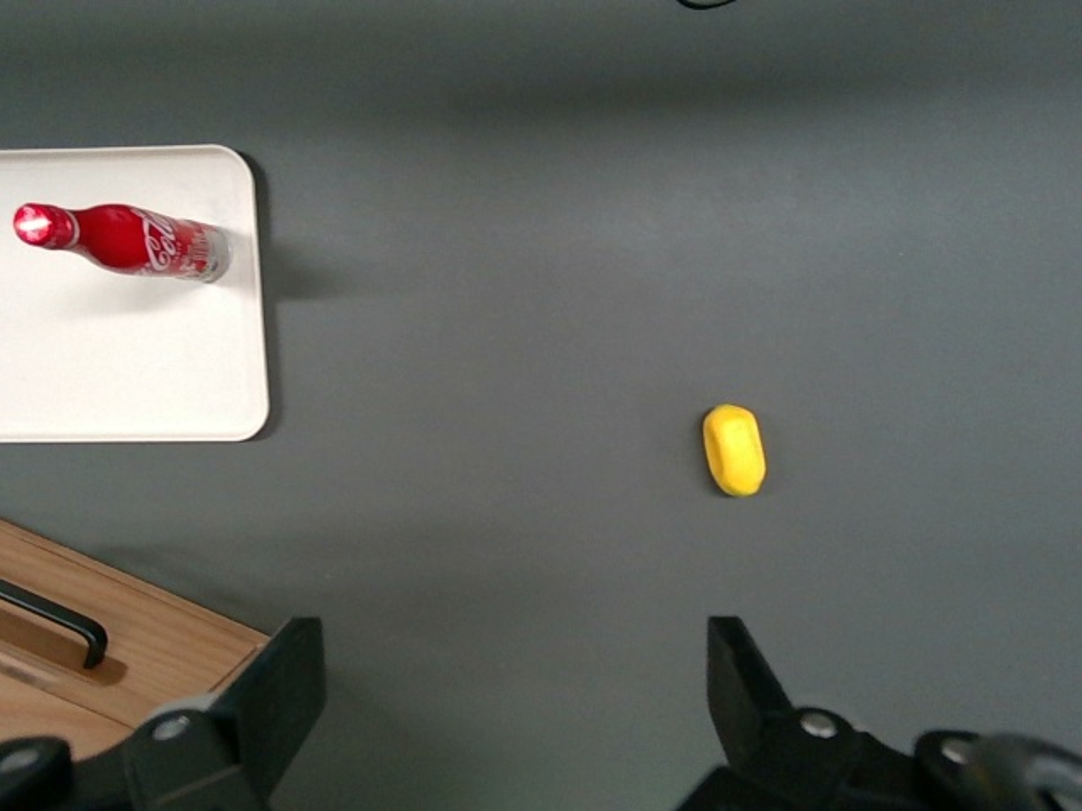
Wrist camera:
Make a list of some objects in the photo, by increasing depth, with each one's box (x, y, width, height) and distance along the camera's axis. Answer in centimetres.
1. red bottle: [14, 203, 214, 79]; 46.2 cm
2. yellow object: [703, 404, 63, 93]; 55.0 cm
3. wooden drawer box: [0, 520, 267, 239]; 56.0 cm
4. white tray: [0, 145, 269, 298]; 60.9 cm

